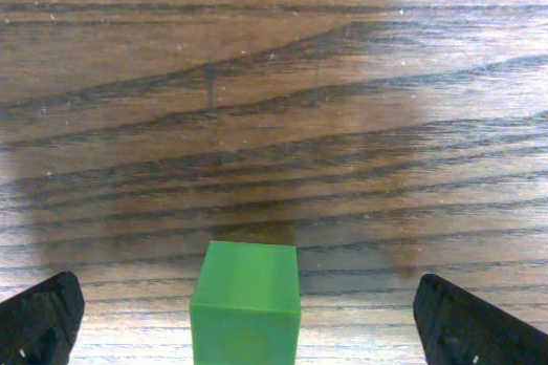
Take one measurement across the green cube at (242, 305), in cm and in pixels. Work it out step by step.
True size: about 2.5 cm
Edges: (190, 305), (299, 305)
Size in pixels = 299 - 190 = 109 px
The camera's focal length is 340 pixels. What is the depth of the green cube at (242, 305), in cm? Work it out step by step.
Depth = focal length * true size / size in pixels = 340 * 2.5 / 109 = 7.8 cm
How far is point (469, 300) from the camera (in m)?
0.079
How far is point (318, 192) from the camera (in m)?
0.093
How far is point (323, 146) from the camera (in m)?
0.088
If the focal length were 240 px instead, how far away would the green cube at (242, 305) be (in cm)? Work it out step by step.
Depth = focal length * true size / size in pixels = 240 * 2.5 / 109 = 5.5 cm
